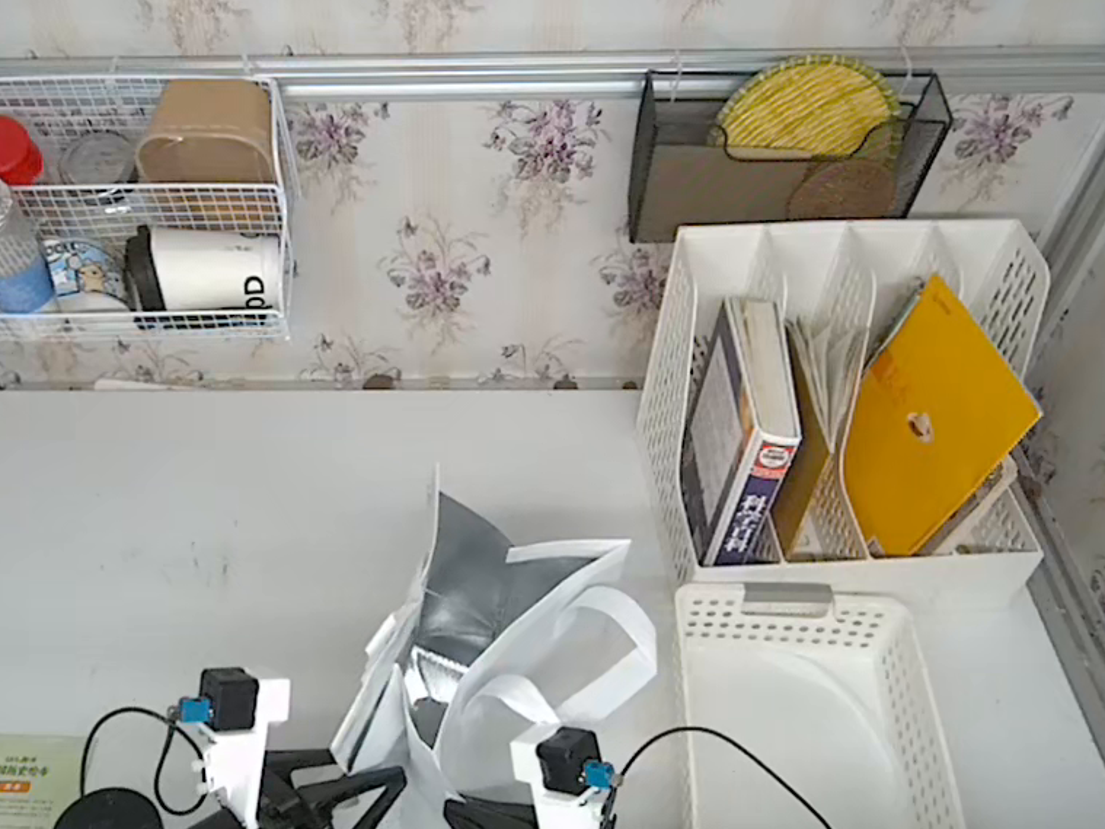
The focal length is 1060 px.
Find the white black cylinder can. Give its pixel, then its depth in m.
(194, 268), 0.951 m
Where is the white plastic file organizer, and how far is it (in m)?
(830, 407), 0.894 m
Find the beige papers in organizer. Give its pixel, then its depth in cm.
(832, 359), 93.0 cm
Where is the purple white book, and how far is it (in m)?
(735, 461), 0.890 m
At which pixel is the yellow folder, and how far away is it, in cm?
(938, 411), 98.8 cm
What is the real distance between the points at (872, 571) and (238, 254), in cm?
64.3
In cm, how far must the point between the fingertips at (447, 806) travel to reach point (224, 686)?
19.7
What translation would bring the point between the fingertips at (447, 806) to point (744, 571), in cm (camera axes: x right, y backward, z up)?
26.7, -23.3, 14.1
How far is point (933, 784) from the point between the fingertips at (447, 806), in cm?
41.5
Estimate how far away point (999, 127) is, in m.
1.034
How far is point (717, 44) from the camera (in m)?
0.973
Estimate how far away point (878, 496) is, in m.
1.037
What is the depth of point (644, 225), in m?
1.003
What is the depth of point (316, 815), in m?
0.625
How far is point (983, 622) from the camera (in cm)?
106.2
